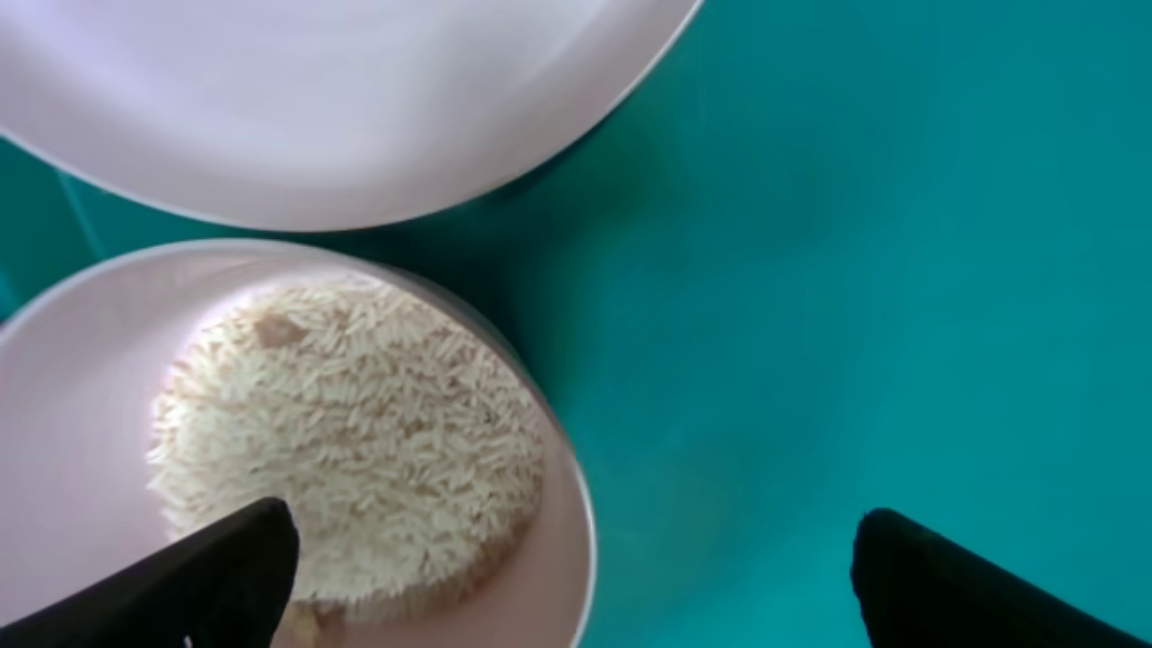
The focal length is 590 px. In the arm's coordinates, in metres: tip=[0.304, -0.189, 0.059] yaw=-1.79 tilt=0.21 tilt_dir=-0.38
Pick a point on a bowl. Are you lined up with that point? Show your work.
Bowl: pixel (94, 341)
Going straight down, the gripper lands at: (568, 473)
Error right in the picture ≈ -0.092 m
Error up in the picture ≈ 0.025 m
Picture right, in the arm's axes = (cos(yaw), sin(yaw)) = (cos(-1.79), sin(-1.79)) = (-0.217, -0.976)
Picture up, in the arm's axes = (-sin(yaw), cos(yaw)) = (0.976, -0.217)
Move = error right × picture right + error up × picture up = -0.092 × (-0.217, -0.976) + 0.025 × (0.976, -0.217) = (0.044, 0.084) m
Target = tip + move = (0.304, -0.189) + (0.044, 0.084) = (0.348, -0.105) m
Distance to move = √(0.044² + 0.084²) = 0.095 m
Lined up (within 0.02 m)? 0.095 ≥ 0.02, so no
